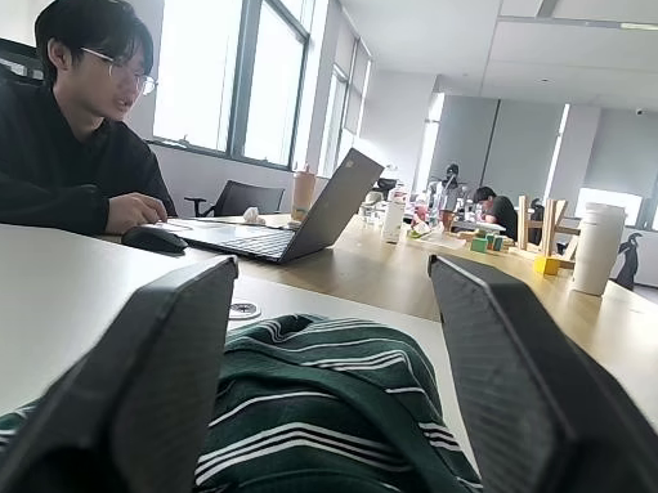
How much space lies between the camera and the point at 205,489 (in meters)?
0.130

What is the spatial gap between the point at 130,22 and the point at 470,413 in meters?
1.025

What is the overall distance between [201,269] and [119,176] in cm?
101.1

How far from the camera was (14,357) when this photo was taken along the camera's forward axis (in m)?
0.264

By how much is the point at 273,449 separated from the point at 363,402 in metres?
0.039

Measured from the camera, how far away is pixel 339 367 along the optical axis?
0.177 metres

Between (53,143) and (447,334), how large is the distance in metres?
1.001

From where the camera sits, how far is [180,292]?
0.071 meters

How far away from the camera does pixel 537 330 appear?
64 mm

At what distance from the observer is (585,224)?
1082 mm

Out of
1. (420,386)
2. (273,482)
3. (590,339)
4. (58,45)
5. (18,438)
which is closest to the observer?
(18,438)

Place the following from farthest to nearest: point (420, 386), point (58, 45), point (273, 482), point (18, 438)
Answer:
point (58, 45), point (420, 386), point (273, 482), point (18, 438)

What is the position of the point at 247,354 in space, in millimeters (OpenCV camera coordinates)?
(-38, 51, 182)

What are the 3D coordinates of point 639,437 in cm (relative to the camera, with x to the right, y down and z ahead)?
(4.1, 2.5, 5.1)

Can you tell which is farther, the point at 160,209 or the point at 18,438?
the point at 160,209

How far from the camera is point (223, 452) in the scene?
0.464ft

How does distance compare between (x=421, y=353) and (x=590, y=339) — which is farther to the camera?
(x=590, y=339)

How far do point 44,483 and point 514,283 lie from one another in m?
0.079

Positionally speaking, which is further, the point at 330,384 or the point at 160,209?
the point at 160,209

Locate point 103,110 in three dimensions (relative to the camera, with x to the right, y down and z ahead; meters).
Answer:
(-0.496, -0.300, 0.863)

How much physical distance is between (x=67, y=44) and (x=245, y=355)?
0.940 meters

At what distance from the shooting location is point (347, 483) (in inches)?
4.99

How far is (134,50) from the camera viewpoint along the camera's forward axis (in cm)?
85.1
